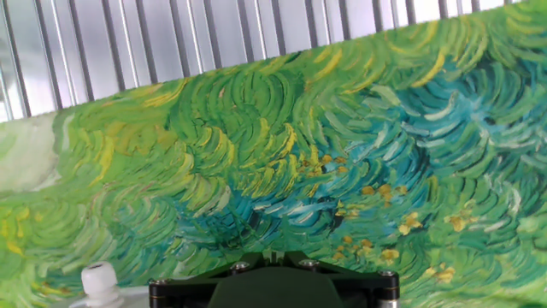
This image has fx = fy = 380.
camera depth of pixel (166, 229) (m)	0.471
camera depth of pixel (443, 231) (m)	0.475
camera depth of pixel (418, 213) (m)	0.473
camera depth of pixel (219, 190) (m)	0.466
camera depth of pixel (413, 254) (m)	0.477
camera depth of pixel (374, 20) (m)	0.455
